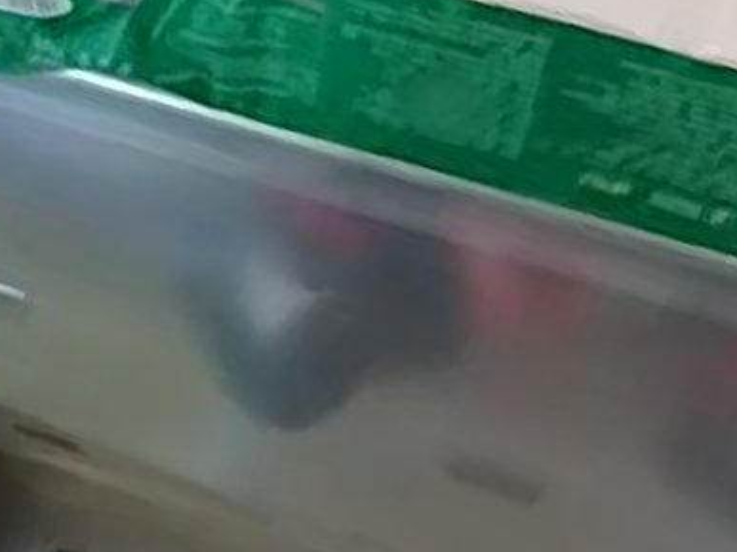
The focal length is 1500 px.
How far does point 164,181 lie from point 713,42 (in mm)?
219

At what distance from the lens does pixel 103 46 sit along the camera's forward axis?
48.4 centimetres

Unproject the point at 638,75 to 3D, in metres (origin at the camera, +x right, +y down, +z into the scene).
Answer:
(0.079, -0.059, 0.445)

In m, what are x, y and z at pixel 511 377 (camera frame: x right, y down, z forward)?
(0.053, 0.037, 0.571)

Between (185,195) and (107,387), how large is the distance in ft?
0.34

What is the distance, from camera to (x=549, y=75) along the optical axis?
1.491 feet

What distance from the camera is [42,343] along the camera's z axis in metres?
0.61

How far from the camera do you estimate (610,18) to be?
0.44m

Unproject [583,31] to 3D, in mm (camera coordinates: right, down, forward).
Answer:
(63, -72, 443)

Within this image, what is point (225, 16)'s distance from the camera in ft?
1.53

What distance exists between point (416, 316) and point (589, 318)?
6.6cm

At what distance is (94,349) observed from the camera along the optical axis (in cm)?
61.4

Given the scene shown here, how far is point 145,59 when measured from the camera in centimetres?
48.7

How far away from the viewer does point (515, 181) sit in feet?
1.63

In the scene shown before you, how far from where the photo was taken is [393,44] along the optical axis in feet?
1.52

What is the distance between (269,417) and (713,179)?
0.22 m

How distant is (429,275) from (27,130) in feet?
0.52

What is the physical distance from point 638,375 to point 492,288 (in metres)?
0.06
